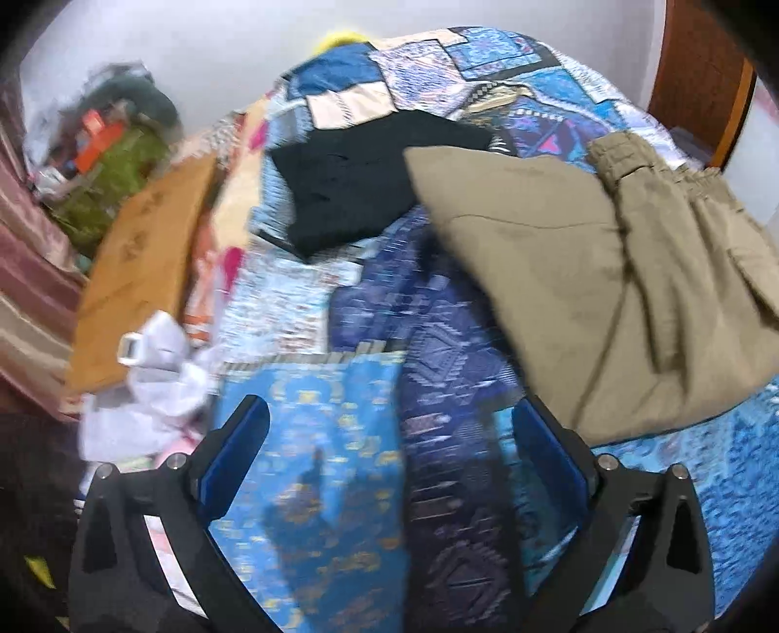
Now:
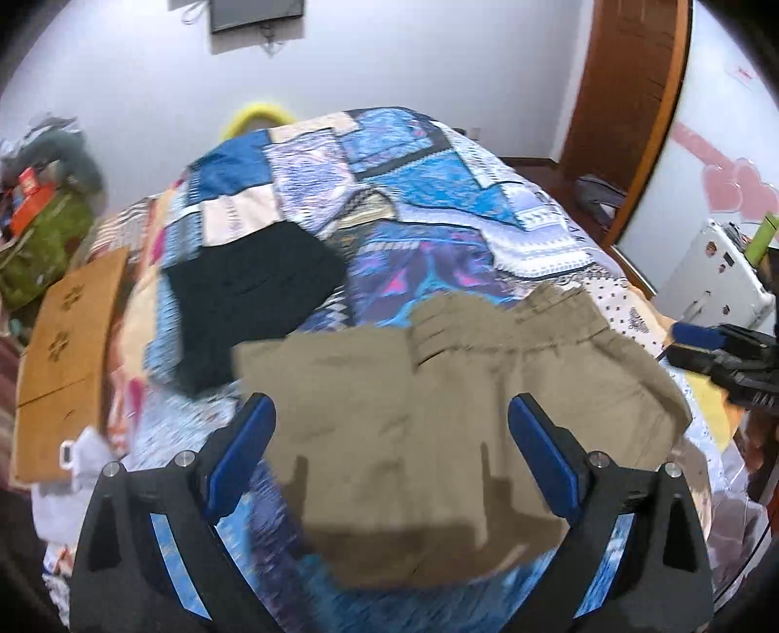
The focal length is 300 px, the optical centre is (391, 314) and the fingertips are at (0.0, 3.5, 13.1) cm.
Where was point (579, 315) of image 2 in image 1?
[721, 192]
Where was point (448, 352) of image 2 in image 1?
[647, 168]
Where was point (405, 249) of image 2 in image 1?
[552, 119]
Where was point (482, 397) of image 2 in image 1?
[688, 216]
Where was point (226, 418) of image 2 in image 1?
[349, 280]
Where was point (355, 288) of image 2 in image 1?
[514, 137]
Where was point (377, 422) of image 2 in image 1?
[592, 230]
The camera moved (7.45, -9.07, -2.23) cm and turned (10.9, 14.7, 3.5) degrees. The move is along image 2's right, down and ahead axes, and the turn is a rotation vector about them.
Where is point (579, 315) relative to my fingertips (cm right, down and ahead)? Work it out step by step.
Match in image 1: (721, 192)
Lens distortion: too large to triangulate
Depth ~ 22.8 cm
Right of the camera ~ 16.6 cm
Down from the camera ~ 0.2 cm
From the fingertips = (right, down, depth) - fingertips = (16.6, 0.2, 22.8) - (0.0, 3.5, 13.1) = (16.6, -3.3, 9.7) cm
Would closing now pinch that exact spot? no
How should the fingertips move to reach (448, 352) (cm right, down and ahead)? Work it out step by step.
Match in image 1: (647, 168)
Lens distortion: too large to triangulate
Depth ~ 20.4 cm
Right of the camera ~ 4.0 cm
Down from the camera ~ 2.7 cm
From the fingertips = (right, down, depth) - fingertips = (4.0, 2.7, 20.4) - (0.0, 3.5, 13.1) = (4.0, -0.8, 7.3) cm
Would closing now pinch that exact spot? no
